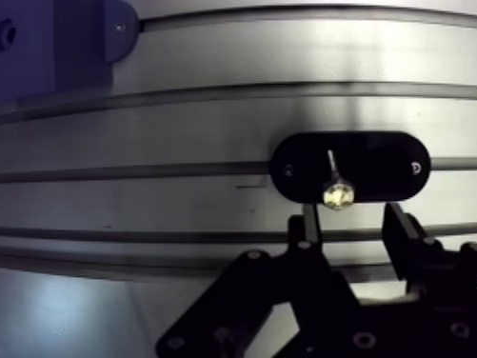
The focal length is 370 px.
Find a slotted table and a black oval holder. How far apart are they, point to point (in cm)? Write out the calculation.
Slotted table: at (362, 58), depth ~ 21.6 cm
Black oval holder: at (381, 167), depth ~ 22.3 cm
Difference across the image ~ 6.9 cm
Depth difference = 22.3 - 21.6 = 0.7 cm
Total distance = sqrt(difference across the image**2 + depth difference**2) = sqrt(6.9**2 + 0.7**2) = 6.9 cm
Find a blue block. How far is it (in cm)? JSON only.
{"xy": [47, 49], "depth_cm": 14.9}
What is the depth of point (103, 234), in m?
0.26
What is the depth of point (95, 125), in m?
0.23
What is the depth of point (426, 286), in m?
0.10
